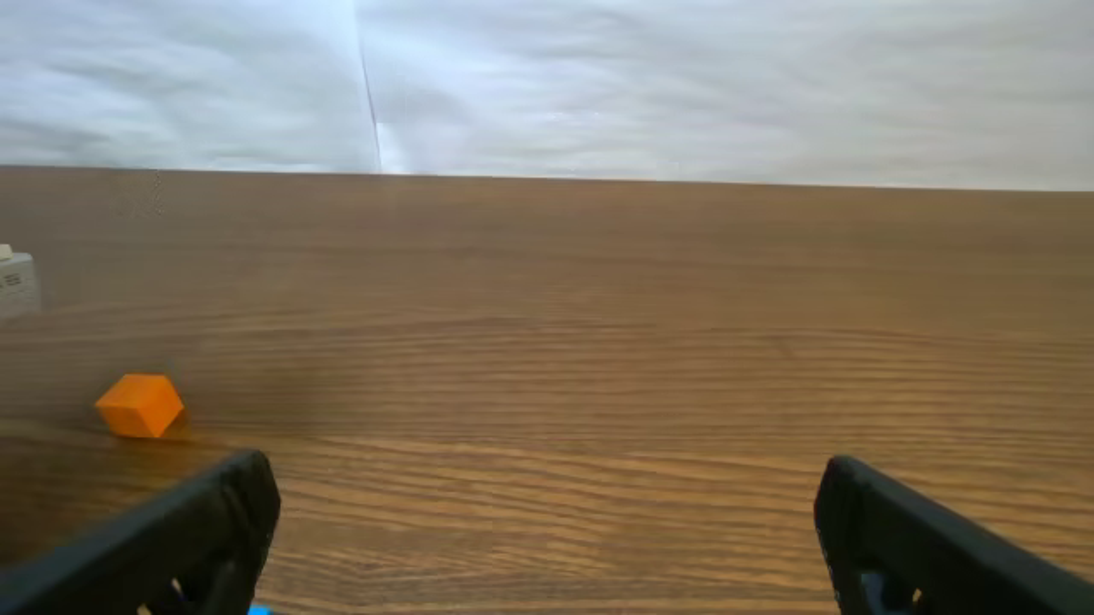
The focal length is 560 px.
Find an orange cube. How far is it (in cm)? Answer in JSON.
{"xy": [141, 405], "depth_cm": 31.6}
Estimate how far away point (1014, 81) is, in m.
0.529
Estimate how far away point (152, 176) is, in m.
0.634
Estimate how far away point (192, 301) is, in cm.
43.8
